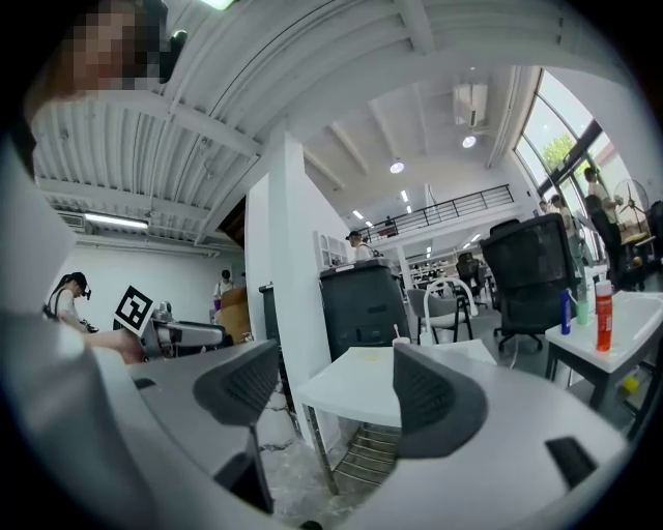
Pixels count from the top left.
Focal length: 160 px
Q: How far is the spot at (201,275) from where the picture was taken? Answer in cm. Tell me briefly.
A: Maybe 303 centimeters.
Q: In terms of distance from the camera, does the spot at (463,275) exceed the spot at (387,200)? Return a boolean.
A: false
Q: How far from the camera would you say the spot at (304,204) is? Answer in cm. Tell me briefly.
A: Approximately 114 centimeters.
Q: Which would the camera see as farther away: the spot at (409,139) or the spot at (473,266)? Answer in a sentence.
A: I think the spot at (409,139).
